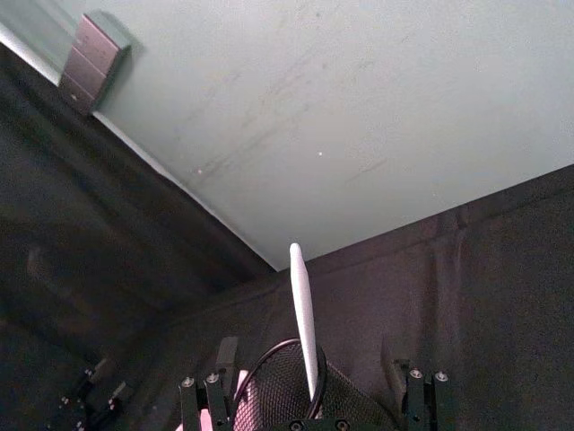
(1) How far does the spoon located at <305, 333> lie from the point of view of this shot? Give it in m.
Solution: Around 0.21 m.
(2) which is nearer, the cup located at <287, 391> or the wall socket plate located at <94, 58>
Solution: The closer one is the cup.
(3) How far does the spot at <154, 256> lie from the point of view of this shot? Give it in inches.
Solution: Somewhere near 39 in.
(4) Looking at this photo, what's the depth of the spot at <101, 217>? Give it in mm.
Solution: It's roughly 931 mm from the lens.
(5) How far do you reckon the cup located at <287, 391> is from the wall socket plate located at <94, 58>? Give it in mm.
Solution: My estimate is 804 mm.
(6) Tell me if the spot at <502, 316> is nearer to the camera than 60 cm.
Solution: yes
